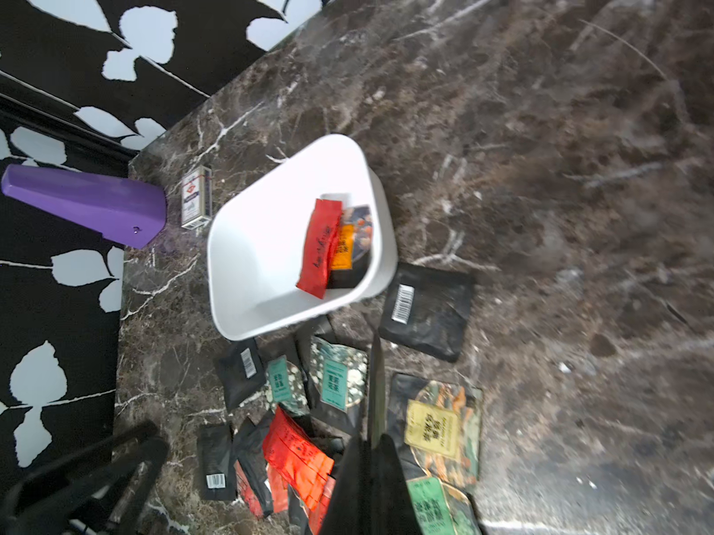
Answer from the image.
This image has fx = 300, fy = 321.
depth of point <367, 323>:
32.9 centimetres.
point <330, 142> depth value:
31.2 centimetres.
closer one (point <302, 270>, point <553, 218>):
Point <553, 218>.
